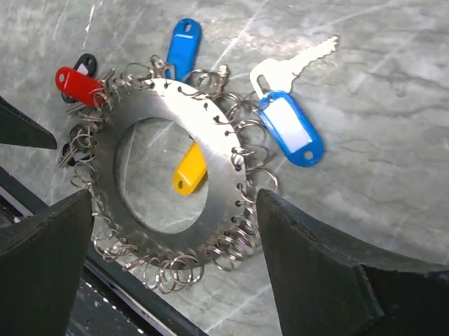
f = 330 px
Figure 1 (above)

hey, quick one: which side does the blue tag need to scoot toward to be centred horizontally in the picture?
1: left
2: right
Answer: 1
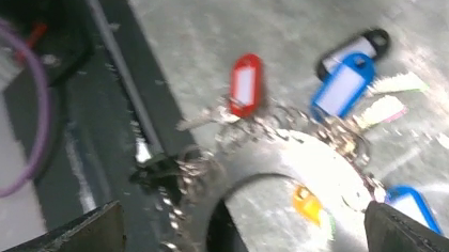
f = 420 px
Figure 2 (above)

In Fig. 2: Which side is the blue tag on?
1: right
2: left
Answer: 1
